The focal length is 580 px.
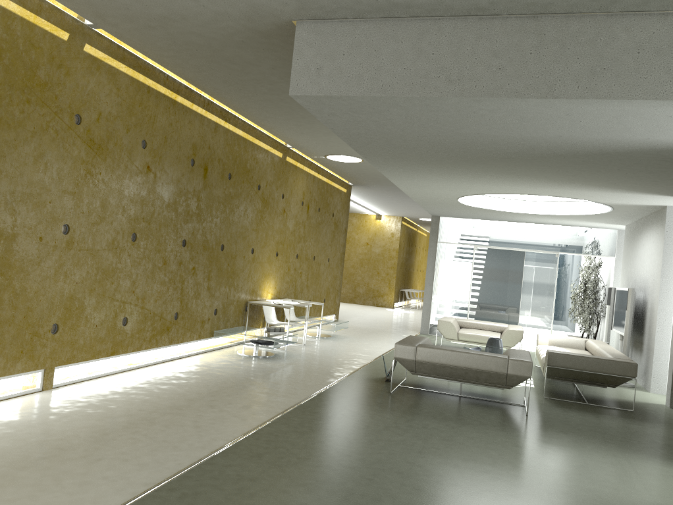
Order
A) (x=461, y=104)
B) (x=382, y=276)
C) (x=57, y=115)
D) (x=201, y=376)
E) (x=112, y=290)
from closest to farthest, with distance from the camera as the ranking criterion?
(x=461, y=104), (x=57, y=115), (x=112, y=290), (x=201, y=376), (x=382, y=276)

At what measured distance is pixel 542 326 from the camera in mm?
12522

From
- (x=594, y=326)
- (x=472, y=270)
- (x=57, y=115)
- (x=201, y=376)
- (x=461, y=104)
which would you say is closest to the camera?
(x=461, y=104)

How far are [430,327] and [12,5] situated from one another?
1052 cm

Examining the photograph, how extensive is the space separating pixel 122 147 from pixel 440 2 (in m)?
3.47

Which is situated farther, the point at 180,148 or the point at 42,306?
the point at 180,148

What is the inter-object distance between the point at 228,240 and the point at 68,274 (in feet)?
10.1

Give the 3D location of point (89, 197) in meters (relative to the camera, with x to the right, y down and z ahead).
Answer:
(-2.33, -0.52, 5.52)

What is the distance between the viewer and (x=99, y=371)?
5938 mm

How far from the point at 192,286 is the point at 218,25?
3546 millimetres

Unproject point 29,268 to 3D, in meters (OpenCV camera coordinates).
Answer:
(-2.58, 0.14, 4.90)

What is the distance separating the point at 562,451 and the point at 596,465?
33cm

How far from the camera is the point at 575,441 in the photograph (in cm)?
530

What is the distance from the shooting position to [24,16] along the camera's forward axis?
4.63m

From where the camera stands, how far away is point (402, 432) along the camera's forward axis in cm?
501

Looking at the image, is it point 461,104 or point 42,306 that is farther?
point 42,306

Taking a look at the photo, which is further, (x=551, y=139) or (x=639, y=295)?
(x=639, y=295)

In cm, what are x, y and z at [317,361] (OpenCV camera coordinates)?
(-27, 152, 814)

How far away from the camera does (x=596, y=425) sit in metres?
6.04

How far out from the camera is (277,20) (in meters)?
4.72

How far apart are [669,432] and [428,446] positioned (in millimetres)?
3031

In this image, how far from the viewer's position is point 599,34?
4056mm

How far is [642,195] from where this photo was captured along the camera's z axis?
774 centimetres
